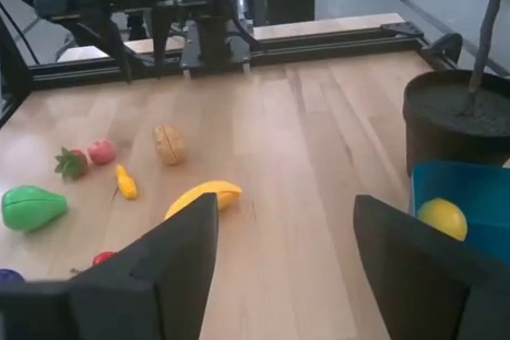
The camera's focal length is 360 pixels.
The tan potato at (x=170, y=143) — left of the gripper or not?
yes
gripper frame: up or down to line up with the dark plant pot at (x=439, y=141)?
For pointing at the dark plant pot at (x=439, y=141), the required vertical shift in the gripper's frame is down.
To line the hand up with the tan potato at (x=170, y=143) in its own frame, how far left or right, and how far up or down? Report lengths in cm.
In the tool frame, pointing the fingers straight at the tan potato at (x=170, y=143) calls for a shift of 11.6 cm to the left and 8.3 cm down.
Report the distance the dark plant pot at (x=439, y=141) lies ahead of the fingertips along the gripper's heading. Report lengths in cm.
21.1 cm from the fingertips.
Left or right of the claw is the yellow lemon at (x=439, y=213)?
I'm going with right.
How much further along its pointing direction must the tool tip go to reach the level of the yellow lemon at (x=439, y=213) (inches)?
Close to 7.0 in.
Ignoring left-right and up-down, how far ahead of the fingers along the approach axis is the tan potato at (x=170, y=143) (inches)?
It's 12.6 in.
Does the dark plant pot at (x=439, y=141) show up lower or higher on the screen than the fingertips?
In the picture, the dark plant pot at (x=439, y=141) appears higher than the fingertips.
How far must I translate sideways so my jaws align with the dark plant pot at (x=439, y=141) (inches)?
Roughly 6.2 in to the right for the dark plant pot at (x=439, y=141).
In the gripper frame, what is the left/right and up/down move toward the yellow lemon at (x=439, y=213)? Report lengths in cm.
To center the yellow lemon at (x=439, y=213) on the tool axis, the gripper moves 15.1 cm to the right and 10.0 cm down.
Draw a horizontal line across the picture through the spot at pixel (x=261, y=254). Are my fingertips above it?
Yes.
